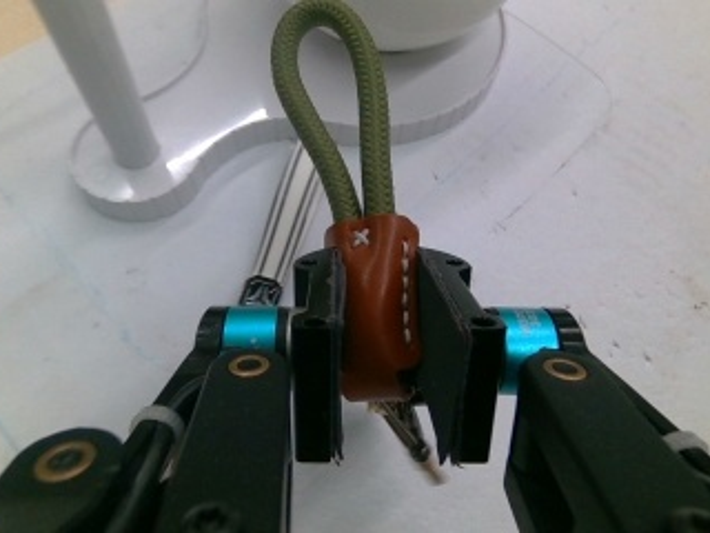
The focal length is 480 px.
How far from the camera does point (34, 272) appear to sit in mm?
196

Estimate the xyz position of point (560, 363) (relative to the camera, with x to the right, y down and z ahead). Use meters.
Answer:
(0.031, 0.015, 0.075)

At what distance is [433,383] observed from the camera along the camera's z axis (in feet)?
0.291

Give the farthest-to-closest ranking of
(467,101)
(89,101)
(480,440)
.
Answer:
(467,101) → (89,101) → (480,440)

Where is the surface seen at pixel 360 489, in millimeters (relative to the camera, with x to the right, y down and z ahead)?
(2, 83, 178)

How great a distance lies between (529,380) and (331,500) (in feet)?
0.420

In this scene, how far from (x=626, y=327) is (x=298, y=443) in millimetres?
190

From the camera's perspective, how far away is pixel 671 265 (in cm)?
23.6

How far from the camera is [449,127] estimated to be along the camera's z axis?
0.253 m

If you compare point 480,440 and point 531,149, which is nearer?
point 480,440

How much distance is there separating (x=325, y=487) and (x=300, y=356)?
4.70 inches

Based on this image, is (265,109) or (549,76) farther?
(549,76)

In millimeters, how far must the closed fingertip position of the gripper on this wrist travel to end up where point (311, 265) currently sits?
20

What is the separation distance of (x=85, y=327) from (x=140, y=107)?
3.59 inches

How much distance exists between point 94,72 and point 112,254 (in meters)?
0.076

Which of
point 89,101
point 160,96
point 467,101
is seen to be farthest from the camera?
point 467,101

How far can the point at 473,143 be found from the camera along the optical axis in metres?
0.252

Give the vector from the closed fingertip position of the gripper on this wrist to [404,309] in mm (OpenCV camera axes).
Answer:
(6, 1, -16)

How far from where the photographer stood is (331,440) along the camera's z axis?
0.266 ft

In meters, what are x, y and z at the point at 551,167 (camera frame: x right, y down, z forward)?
(0.100, -0.051, 0.251)

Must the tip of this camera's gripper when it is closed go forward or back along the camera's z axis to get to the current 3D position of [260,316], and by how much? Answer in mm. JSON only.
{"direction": "back", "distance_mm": 27}

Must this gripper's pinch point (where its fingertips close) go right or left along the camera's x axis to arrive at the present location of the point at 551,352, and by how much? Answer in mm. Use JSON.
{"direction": "right", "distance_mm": 27}

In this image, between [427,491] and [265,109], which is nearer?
[427,491]

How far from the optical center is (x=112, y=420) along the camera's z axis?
6.94 inches

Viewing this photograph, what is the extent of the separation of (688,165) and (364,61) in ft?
0.764

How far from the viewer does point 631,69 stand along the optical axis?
289mm

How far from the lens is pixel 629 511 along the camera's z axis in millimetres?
50
